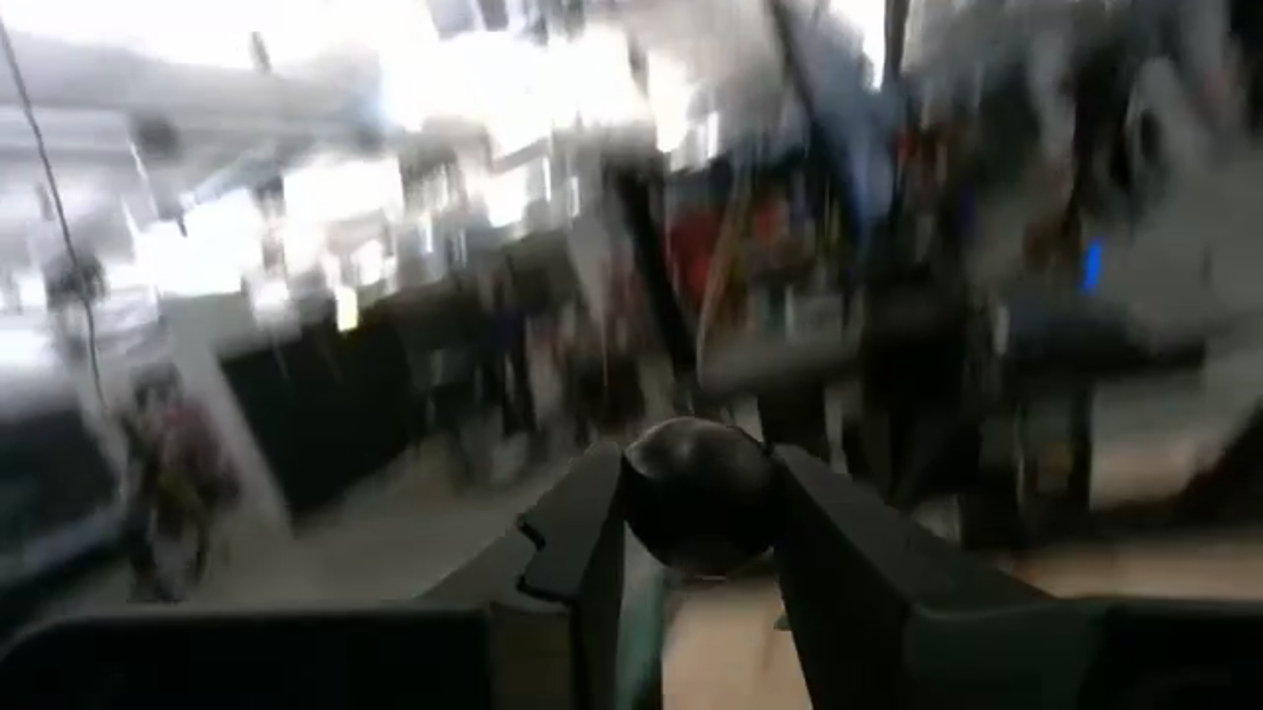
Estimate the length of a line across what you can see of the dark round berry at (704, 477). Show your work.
True span ~ 2.4 cm
Edge pixels: (704, 419), (704, 574)
Span in the image = 574 - 419 = 155 px
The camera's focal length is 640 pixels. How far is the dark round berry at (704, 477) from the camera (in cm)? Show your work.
Depth = focal length * true span / span in the image = 640 * 2.4 / 155 = 9.9 cm
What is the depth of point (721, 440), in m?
0.098
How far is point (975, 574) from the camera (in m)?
0.063
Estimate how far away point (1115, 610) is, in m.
0.039
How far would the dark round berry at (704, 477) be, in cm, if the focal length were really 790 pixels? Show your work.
Depth = focal length * true span / span in the image = 790 * 2.4 / 155 = 12.2 cm
